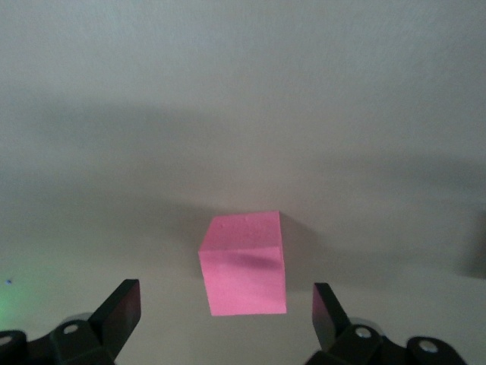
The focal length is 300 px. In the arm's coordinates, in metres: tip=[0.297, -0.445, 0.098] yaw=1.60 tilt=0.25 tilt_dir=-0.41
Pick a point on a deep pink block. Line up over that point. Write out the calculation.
Deep pink block: pixel (240, 251)
Going straight down, the gripper lands at: (237, 254)
Offset right in the picture ≈ 0.002 m
Offset up in the picture ≈ 0.003 m
Picture right, in the arm's axes = (cos(yaw), sin(yaw)) = (cos(1.60), sin(1.60)) = (-0.029, 1.000)
Picture up, in the arm's axes = (-sin(yaw), cos(yaw)) = (-1.000, -0.029)
Move = offset right · picture right + offset up · picture up = 0.002 · (-0.029, 1.000) + 0.003 · (-1.000, -0.029) = (-0.003, 0.002) m
Goal = tip + move = (0.297, -0.445) + (-0.003, 0.002) = (0.294, -0.443) m
Length of the move = √((-0.003)² + 0.002²) = 0.004 m
Lined up before the move (within 0.02 m)? 0.004 < 0.02, so yes
